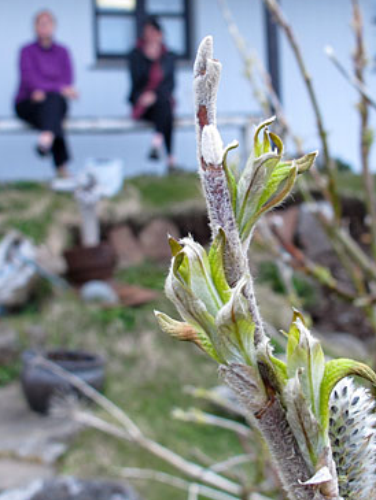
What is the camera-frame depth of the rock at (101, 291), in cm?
565.6
